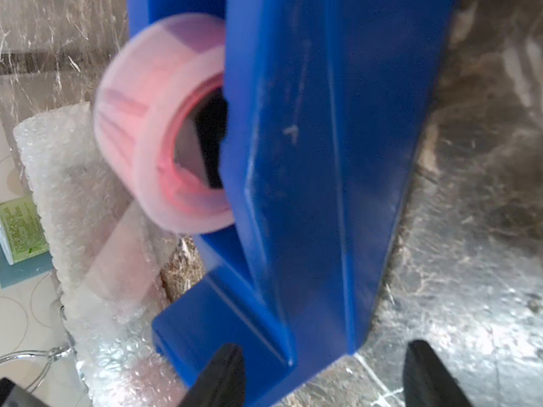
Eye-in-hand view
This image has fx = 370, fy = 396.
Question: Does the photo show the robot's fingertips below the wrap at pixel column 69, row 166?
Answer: yes

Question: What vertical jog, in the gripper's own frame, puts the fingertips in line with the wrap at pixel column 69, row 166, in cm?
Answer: 3.8 cm down

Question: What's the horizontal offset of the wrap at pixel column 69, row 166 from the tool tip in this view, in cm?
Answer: 18.4 cm left

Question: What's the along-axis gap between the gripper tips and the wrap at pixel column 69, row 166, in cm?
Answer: approx. 16.6 cm

